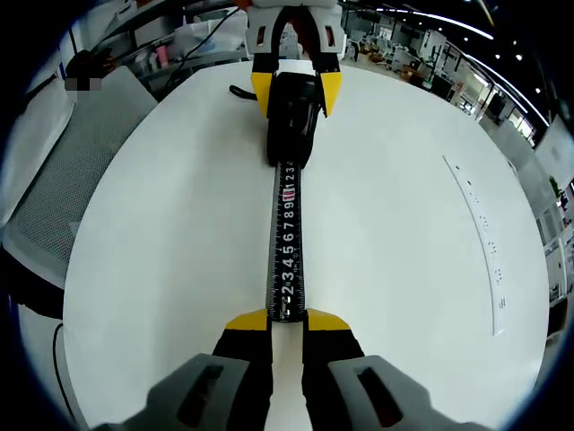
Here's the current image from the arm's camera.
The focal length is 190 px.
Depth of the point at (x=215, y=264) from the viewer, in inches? It's roughly 5.6 in from the lens.
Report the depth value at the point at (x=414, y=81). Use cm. 262.3 cm, roughly.
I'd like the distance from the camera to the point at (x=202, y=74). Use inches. 14.8 in from the camera.
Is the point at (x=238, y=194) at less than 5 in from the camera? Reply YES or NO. NO.
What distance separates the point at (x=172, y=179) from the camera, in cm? Roughly 18.3 cm.
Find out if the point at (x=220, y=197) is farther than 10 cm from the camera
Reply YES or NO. YES.
